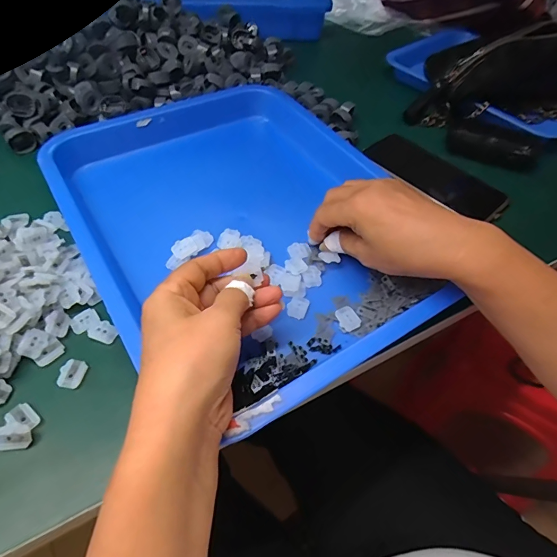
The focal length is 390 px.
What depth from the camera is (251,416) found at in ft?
0.83

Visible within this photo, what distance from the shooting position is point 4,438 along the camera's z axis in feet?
0.85

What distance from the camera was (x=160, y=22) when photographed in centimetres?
52.5

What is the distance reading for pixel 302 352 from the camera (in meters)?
0.32

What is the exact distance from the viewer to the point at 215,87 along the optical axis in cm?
52.3

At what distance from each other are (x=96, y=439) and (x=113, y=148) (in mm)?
321

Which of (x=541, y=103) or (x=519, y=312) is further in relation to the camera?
(x=541, y=103)

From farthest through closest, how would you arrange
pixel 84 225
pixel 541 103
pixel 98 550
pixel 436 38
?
pixel 436 38 > pixel 541 103 > pixel 84 225 > pixel 98 550

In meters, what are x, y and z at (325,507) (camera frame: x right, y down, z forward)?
(0.062, 0.301, 0.517)

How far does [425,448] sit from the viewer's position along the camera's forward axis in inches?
20.93

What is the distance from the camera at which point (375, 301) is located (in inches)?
13.66

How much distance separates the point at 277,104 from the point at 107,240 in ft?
0.90

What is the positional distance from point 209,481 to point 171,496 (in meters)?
0.03

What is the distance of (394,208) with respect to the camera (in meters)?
0.30

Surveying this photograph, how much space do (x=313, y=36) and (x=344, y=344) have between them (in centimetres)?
60.4

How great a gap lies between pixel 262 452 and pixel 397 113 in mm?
515

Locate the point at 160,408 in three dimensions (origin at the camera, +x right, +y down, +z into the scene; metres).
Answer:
(-0.059, 0.065, 0.196)

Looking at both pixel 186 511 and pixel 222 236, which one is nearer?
pixel 186 511

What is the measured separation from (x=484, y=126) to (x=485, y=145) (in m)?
0.03

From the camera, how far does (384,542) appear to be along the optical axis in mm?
482

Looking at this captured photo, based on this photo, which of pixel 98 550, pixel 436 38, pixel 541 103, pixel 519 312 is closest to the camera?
pixel 98 550

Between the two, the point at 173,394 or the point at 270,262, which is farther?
the point at 270,262

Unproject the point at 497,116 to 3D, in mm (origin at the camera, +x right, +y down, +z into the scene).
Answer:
(289, -213, 519)
